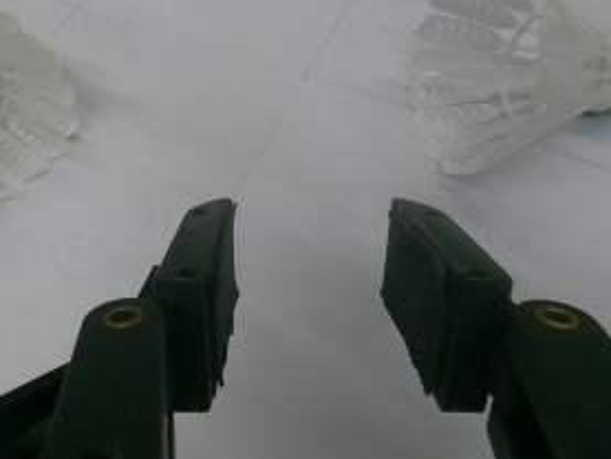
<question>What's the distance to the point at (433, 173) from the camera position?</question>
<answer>6.8 inches</answer>
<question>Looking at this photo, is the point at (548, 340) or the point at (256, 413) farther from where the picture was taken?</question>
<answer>the point at (256, 413)</answer>
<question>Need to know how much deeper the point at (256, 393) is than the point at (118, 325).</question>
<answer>2.9 inches</answer>
